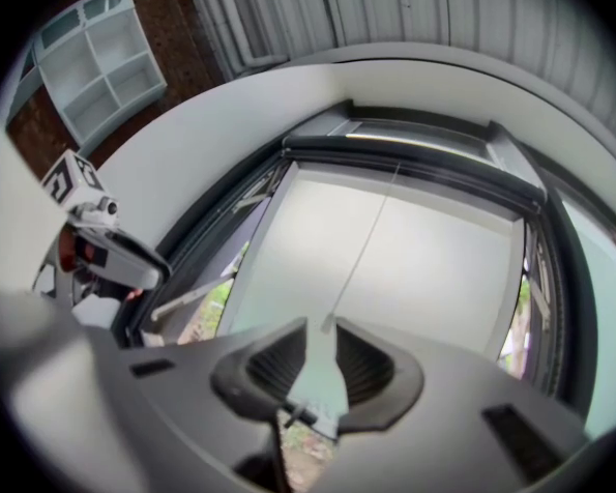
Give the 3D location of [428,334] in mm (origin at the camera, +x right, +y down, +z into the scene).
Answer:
(289, 218, 291)

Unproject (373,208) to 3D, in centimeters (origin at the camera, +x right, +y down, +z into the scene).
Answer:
(19.4, -11.3, 43.2)

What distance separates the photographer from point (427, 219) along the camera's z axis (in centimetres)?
35.9

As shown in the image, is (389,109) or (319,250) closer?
(319,250)

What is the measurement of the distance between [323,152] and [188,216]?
1.437 feet

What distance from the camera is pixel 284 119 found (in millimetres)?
531

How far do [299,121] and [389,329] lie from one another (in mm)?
863

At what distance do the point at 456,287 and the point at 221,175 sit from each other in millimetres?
742

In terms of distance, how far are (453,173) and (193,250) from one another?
27.45 inches

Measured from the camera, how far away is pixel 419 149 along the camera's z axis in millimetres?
297

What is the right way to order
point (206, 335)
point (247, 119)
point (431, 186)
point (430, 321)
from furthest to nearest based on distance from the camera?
1. point (206, 335)
2. point (247, 119)
3. point (431, 186)
4. point (430, 321)

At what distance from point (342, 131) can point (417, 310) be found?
1017 millimetres

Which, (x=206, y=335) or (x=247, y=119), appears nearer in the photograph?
(x=247, y=119)

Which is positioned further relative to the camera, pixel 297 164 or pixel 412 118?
pixel 412 118

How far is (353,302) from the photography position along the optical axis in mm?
388

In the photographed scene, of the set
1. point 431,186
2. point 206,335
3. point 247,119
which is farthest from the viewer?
point 206,335

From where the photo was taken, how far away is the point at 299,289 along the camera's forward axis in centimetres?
46.3

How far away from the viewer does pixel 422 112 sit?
597 millimetres

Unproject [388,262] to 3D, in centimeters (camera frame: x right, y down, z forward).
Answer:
(21.1, 4.3, 37.7)

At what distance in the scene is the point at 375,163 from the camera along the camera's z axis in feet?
1.224

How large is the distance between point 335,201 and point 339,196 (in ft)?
0.070

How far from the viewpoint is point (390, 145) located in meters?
0.332

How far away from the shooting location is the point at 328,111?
2.157ft
